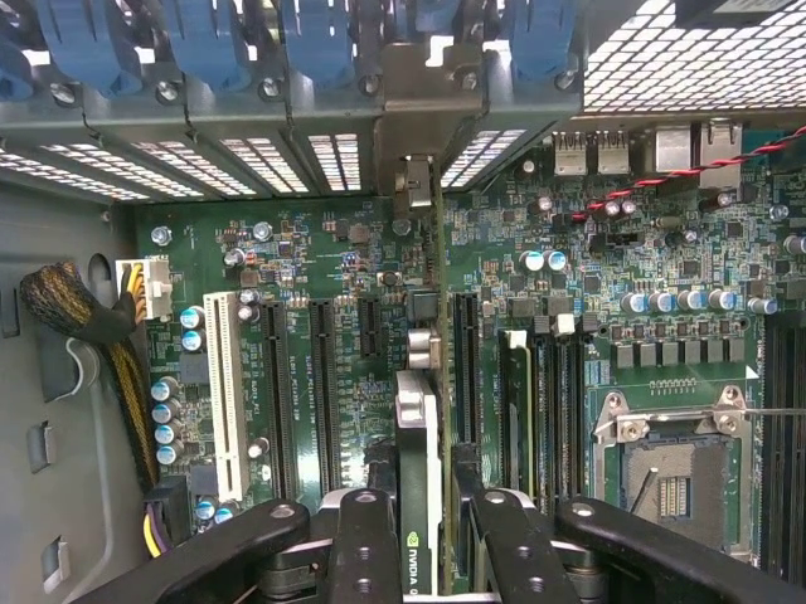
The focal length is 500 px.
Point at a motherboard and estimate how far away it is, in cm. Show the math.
Position in the image: (608, 339)
Endpoints: (148, 322), (796, 361)
Span in pixels = √((796 − 148)² + (361 − 322)²) = 649 px
Real span ≈ 29.0 cm
Depth = focal length × real span ÷ span in pixels = 500 × 29.0 ÷ 649 = 22.3 cm
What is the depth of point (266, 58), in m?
0.098
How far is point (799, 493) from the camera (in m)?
0.232
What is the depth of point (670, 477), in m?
0.227
